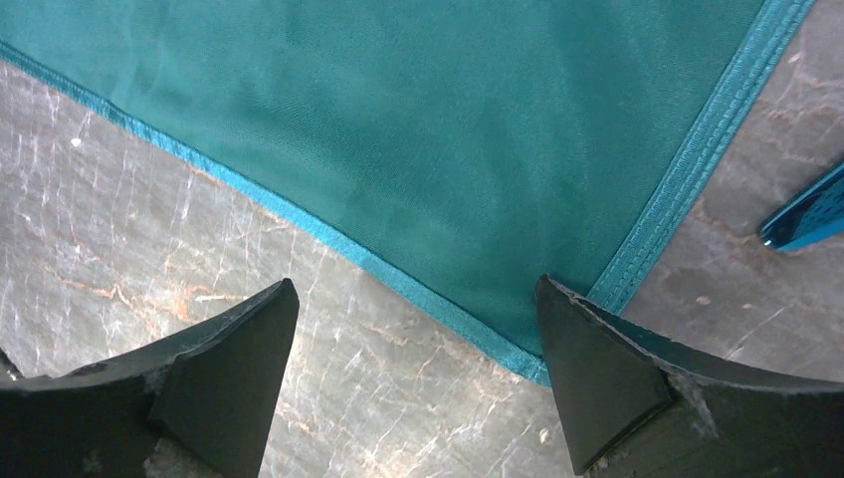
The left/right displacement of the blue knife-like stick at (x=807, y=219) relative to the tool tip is 0.11 m to the right.
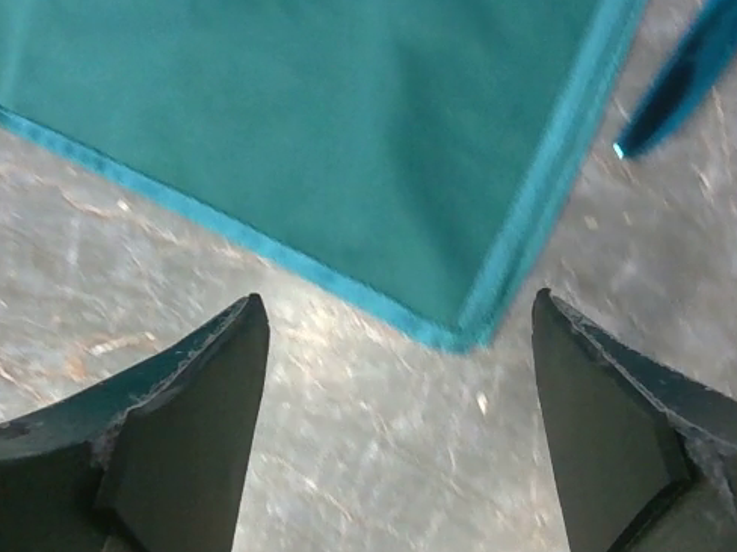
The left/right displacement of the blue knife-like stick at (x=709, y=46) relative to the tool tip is 0.10 m to the right.
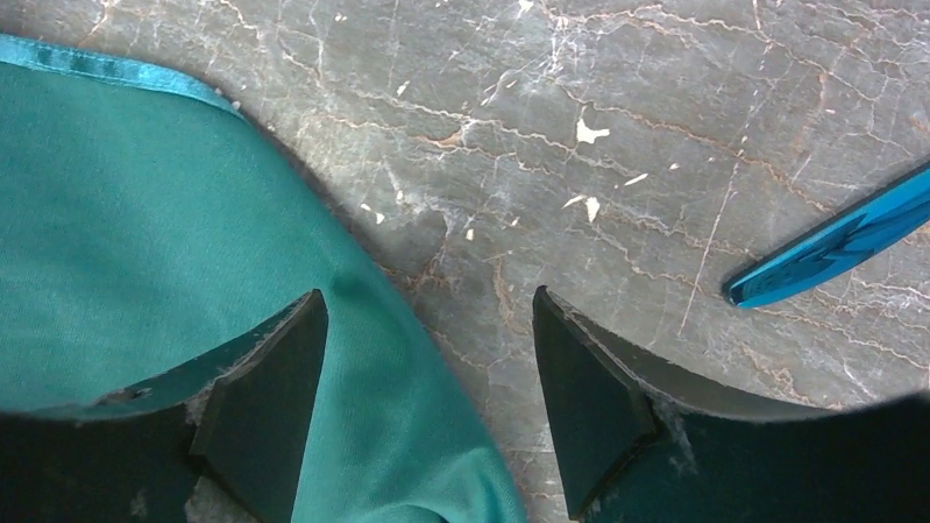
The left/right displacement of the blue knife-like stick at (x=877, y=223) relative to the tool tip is 0.15 m to the right.
